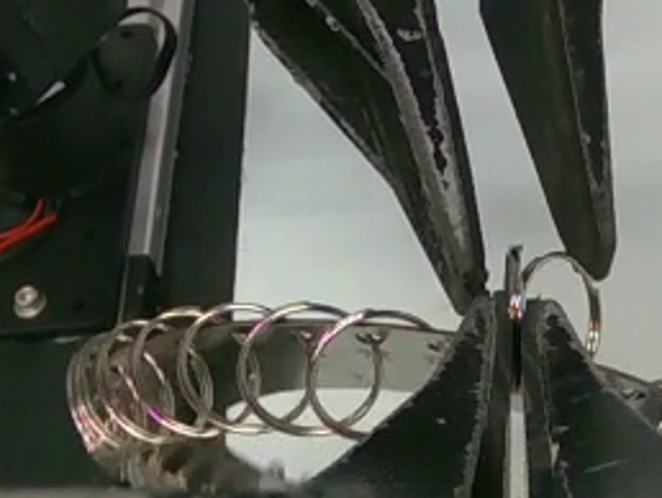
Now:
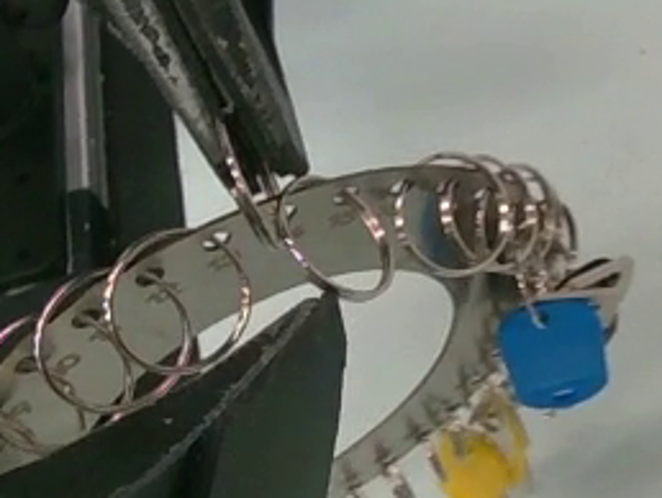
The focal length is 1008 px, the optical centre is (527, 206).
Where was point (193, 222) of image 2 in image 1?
[241, 304]
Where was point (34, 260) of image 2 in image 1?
[88, 314]
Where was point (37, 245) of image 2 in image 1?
[93, 299]
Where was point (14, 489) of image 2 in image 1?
on the gripper
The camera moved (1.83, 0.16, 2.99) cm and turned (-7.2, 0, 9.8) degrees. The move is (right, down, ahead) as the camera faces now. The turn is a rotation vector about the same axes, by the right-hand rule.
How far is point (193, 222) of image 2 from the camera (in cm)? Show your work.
Match in image 1: (241, 304)
Lens distortion: small
Without the rotation = (241, 304) rotated by (7.2, 0, -9.8) degrees = (253, 224)
Parallax in x = 253 - 193 = 60 px
Pixels from centre = 253 - 527 = -274 px
Depth = (focal length * move right - pixels from centre * move ahead) / parallax = (1008 * 1.83 - (-274) * 2.99) / 60 = (1844.64 - (-819.26)) / 60 = 2663.9 / 60 = 44.4 cm
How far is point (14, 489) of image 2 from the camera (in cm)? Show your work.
Match in image 1: it moves with the camera, so can't triangulate
Depth by eye ~ 8.1 cm
